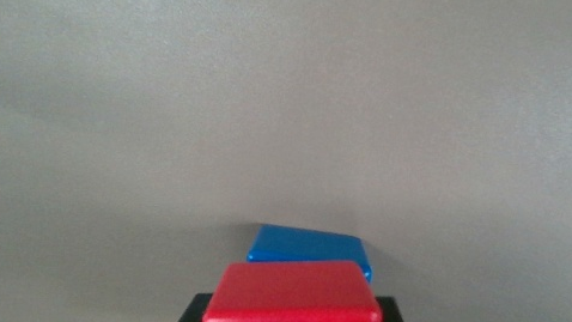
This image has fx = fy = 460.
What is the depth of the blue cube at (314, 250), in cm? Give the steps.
Actual size ~ 5.0 cm
Endpoints: (254, 240), (368, 260)
Apparent size = sqrt((368 - 254)**2 + (260 - 240)**2) = 116 px
Depth = focal length * actual size / apparent size = 460 * 5.0 / 116 = 19.8 cm
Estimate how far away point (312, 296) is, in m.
0.14
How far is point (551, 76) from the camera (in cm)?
22.6
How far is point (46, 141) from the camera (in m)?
0.22
